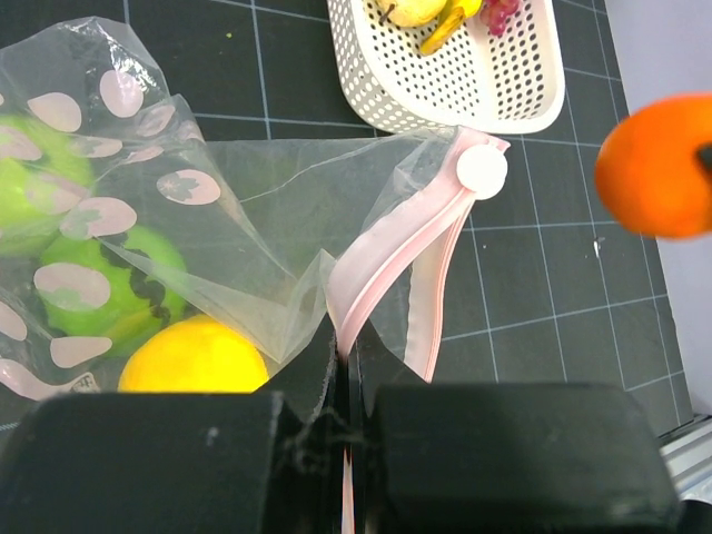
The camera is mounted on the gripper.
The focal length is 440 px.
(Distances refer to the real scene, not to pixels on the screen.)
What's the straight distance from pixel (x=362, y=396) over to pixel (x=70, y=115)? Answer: ~37.1 centimeters
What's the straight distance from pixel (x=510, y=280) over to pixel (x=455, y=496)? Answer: ~48.1 centimeters
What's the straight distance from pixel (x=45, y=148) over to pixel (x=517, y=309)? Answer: ~46.0 centimeters
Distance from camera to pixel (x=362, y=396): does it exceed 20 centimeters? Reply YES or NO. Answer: NO
